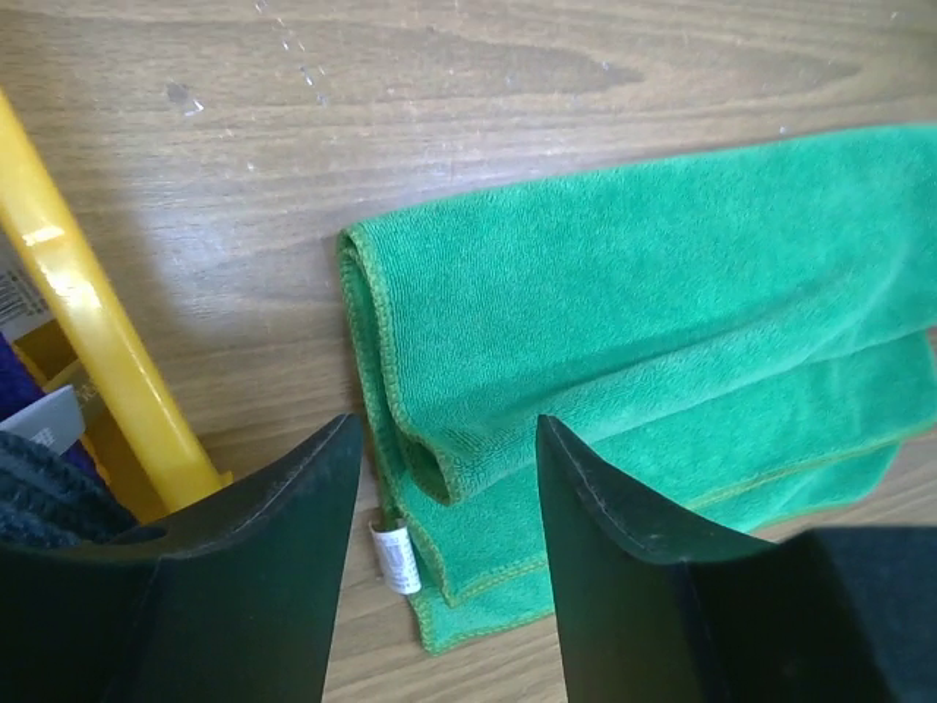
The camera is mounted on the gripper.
Lining my fingers up with the green towel at column 721, row 314 takes a sideways move of 0.112 m to the right.
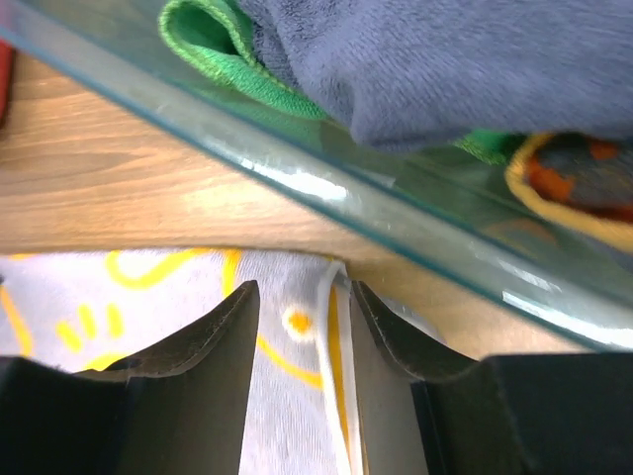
Lining my fingers up with the green towel at column 208, row 32 takes a sideways move of 0.033 m to the left.
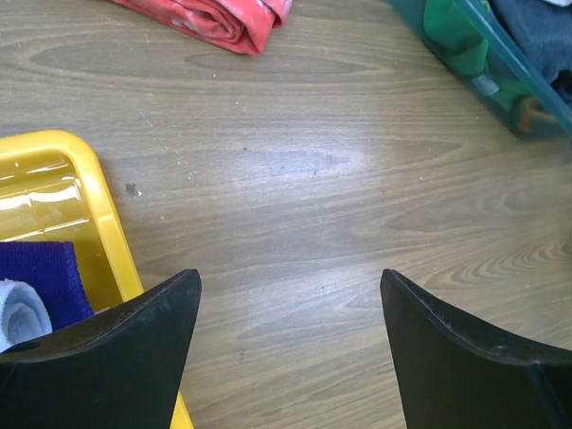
Lining my fingers up with the white towel at column 24, row 316 takes a sideways move of 0.131 m to the left.
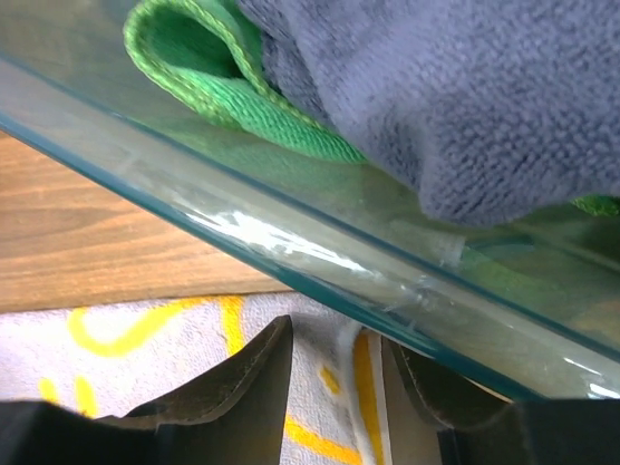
Lining my fingers up with the green towel at column 195, row 47 takes a sideways move of 0.033 m to the left.
